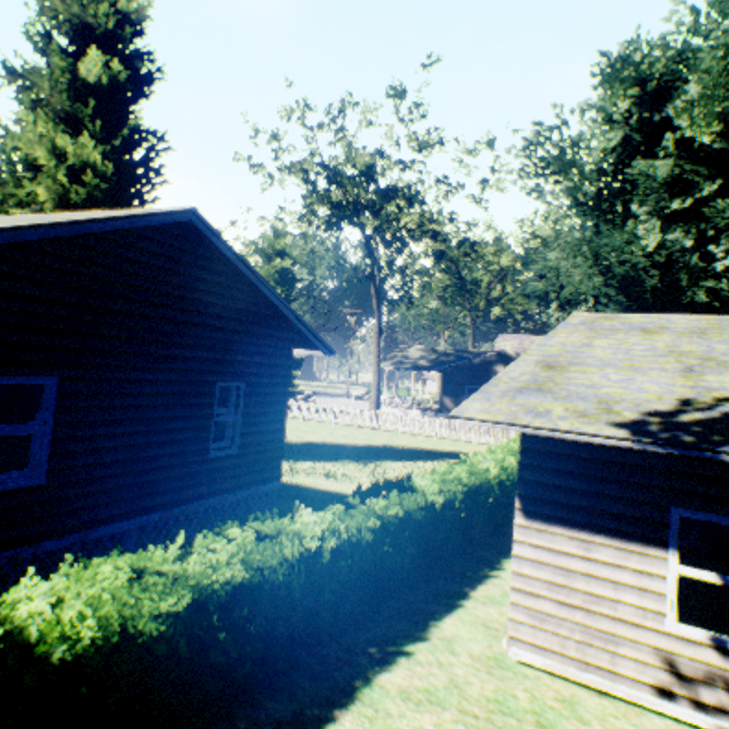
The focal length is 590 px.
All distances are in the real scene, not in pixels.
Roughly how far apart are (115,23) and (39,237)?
67.4 feet

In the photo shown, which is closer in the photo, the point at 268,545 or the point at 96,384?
the point at 268,545

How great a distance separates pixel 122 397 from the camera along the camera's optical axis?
1010 centimetres

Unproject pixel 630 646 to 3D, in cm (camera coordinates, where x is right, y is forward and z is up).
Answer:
(357, 853, -378)

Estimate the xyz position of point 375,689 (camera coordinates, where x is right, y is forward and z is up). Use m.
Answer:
(0.12, 8.10, -4.20)

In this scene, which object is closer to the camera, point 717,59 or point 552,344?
point 552,344

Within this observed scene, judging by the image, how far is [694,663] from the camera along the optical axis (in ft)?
26.7

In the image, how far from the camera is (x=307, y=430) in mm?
37006

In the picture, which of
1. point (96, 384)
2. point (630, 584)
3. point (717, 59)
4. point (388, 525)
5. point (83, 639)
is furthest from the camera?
point (717, 59)

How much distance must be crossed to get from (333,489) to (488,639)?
10715 mm

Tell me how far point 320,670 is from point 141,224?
23.7 ft

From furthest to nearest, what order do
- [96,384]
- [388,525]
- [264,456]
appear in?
[264,456] → [388,525] → [96,384]

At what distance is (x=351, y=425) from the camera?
43.2 meters

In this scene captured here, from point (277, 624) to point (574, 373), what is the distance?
5.92 m

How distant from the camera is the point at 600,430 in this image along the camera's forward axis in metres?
7.65

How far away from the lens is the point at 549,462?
9198mm

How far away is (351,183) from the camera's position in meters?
36.7

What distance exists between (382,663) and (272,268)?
148ft

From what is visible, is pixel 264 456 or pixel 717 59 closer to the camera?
pixel 264 456

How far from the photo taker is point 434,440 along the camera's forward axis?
127 ft

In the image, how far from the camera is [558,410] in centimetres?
841

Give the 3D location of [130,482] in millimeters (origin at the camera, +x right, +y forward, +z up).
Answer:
(-4174, 10469, -2065)

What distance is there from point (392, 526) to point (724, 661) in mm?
4987
